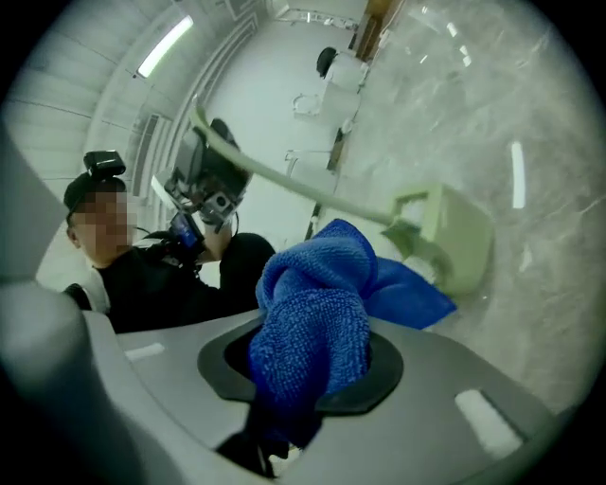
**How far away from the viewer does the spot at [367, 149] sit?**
Roughly 0.64 metres

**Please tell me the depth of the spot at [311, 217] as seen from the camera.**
Roughly 2.09 metres

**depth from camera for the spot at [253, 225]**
Roughly 2.12 metres

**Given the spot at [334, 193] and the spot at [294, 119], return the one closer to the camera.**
The spot at [334, 193]

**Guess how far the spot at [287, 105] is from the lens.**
Roughly 1.79 metres

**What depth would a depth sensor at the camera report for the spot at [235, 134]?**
Roughly 1.88 metres

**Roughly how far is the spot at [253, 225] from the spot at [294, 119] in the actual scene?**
Roughly 1.77 metres

